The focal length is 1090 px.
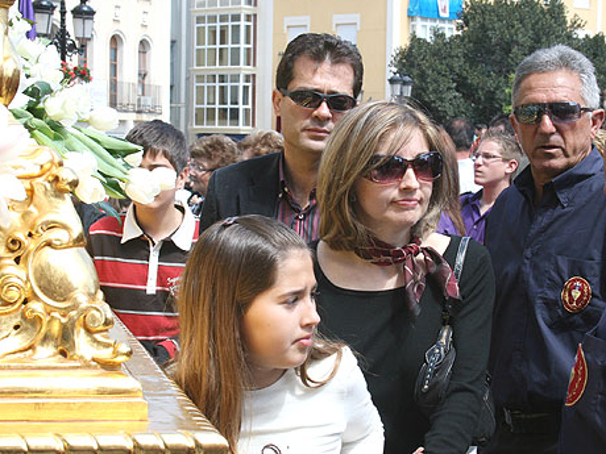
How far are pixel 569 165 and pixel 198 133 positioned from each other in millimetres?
49092

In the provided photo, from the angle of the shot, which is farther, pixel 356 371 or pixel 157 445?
pixel 356 371

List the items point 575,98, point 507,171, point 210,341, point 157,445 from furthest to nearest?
point 507,171
point 575,98
point 210,341
point 157,445

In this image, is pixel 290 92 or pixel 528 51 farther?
pixel 528 51

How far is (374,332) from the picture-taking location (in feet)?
9.25

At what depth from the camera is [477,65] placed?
41419 millimetres

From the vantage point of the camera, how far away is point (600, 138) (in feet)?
15.6

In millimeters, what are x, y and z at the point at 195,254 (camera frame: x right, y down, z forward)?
(-248, 64, 2526)

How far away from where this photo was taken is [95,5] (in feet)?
127

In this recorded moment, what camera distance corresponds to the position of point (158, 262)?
426cm

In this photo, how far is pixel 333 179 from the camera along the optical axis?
9.73 ft

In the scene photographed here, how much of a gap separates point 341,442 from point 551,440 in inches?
38.6

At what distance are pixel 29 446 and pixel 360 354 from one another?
1.51 m

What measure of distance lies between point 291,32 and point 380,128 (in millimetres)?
47341

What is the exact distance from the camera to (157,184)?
1.89 meters

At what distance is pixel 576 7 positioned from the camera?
166ft

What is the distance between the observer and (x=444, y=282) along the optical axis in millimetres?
2788

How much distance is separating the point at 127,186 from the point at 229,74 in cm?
4939

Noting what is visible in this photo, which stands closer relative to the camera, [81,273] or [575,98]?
[81,273]

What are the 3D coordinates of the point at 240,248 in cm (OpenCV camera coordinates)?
(-14, 5, 246)

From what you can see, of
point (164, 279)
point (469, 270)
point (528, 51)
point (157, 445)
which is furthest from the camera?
point (528, 51)

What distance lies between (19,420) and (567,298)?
210 centimetres

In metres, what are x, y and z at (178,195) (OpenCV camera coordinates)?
(-0.58, -0.15, 5.06)
